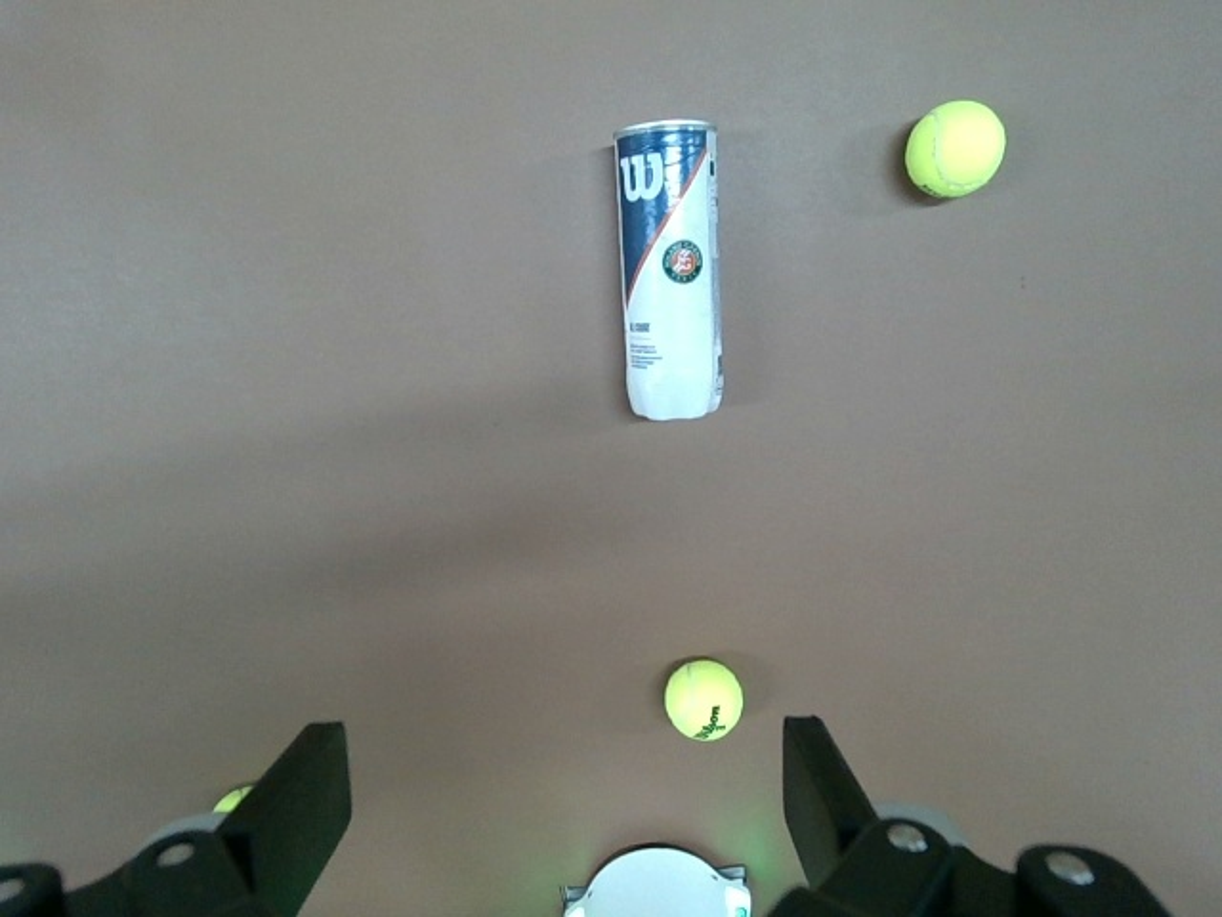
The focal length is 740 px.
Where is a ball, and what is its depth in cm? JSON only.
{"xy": [957, 144], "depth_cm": 52.4}
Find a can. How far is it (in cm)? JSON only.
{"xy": [663, 157], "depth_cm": 51.2}
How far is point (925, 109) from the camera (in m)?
0.57
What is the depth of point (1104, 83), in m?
0.56
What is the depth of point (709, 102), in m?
0.57
